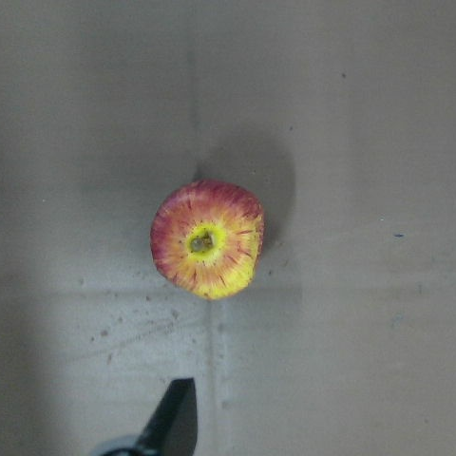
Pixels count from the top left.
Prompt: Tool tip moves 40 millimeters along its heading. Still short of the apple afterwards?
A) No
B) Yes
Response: B)

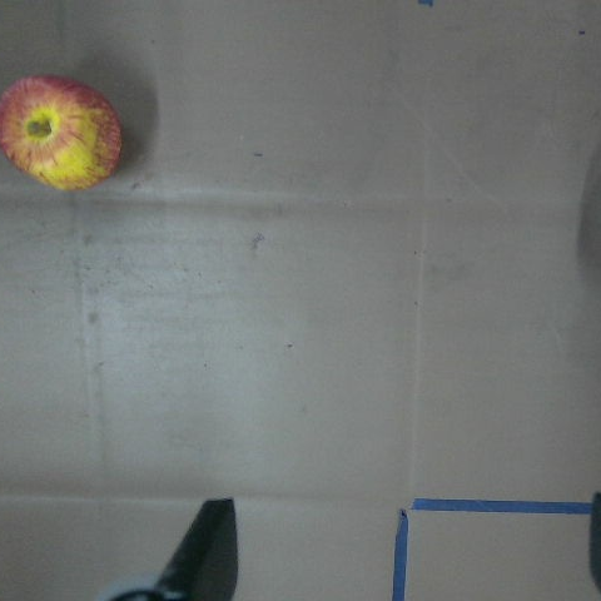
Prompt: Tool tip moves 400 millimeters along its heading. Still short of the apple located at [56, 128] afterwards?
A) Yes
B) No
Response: B)

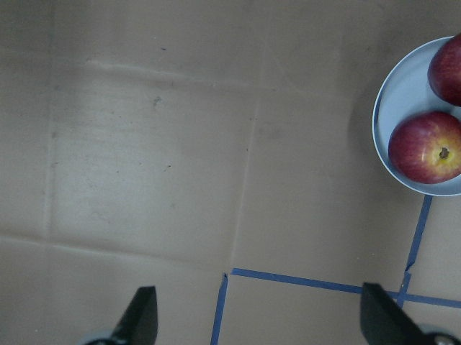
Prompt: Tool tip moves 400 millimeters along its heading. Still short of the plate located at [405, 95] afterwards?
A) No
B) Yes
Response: A)

